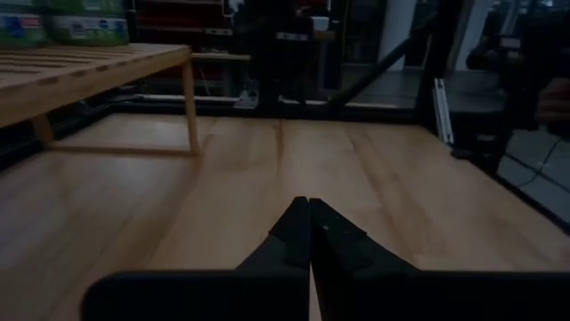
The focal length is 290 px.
Not the pixel distance, the real one: how far is pixel (378, 15) from pixel (415, 242)?
=> 4234 millimetres
Kindly provide the distance between pixel (209, 252) and pixel (313, 305).
=> 110 millimetres
closest to cam between pixel (313, 305) and pixel (415, 242)?
=> Pixel (313, 305)
Say whether pixel (209, 252) sits closer to the lens than pixel (329, 174) does.
=> Yes
Which of the two, pixel (435, 202) or pixel (497, 175), is further from the camera?
=> Pixel (497, 175)
